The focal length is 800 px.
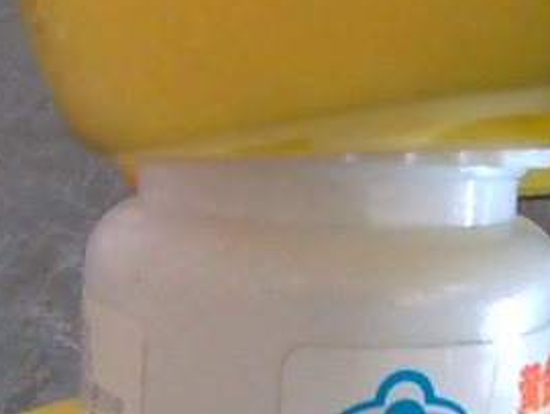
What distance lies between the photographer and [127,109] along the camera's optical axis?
2.04 inches

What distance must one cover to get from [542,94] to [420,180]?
2.4 cm

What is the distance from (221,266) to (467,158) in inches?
0.81

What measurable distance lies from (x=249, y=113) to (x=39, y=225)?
0.359m

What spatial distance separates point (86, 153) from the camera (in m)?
0.421

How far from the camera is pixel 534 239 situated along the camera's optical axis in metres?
0.068

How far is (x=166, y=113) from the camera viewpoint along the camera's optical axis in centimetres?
5.0

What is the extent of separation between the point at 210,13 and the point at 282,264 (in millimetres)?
20

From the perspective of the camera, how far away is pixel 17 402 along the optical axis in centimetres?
33.3

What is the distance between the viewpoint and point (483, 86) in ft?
0.124

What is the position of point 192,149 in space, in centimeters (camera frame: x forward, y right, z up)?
(5.0, -0.5, 0.4)

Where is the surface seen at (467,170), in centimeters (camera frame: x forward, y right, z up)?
(6.2, 1.5, 0.3)

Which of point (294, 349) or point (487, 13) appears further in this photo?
point (294, 349)

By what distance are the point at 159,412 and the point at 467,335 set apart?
2.3 centimetres

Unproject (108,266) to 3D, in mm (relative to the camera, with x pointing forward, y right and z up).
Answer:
(63, -13, -4)

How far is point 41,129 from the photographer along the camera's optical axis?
1.393 feet

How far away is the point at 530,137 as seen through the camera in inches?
1.95

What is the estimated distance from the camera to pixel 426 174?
0.061m

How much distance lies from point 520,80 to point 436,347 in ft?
0.088

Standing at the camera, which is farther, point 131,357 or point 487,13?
point 131,357
